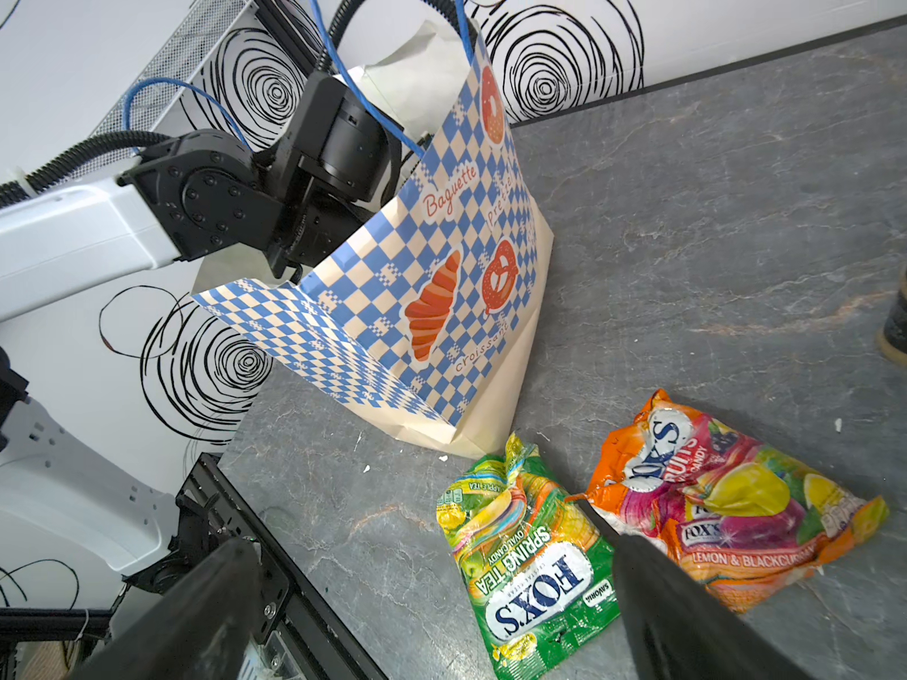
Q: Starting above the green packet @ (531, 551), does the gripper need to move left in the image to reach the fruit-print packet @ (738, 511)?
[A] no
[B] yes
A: A
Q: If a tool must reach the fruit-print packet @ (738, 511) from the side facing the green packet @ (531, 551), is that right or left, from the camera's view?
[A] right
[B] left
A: B
